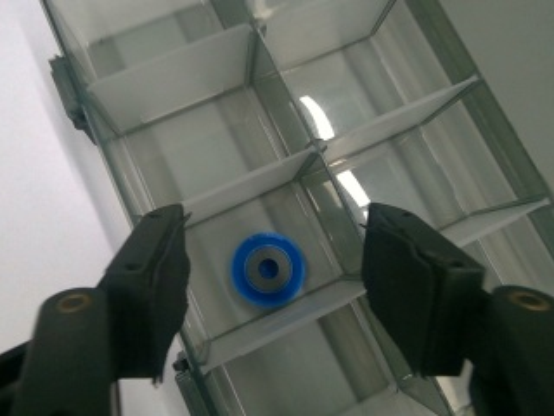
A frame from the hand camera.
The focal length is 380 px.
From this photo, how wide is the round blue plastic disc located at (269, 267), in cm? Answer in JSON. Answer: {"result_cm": 3}
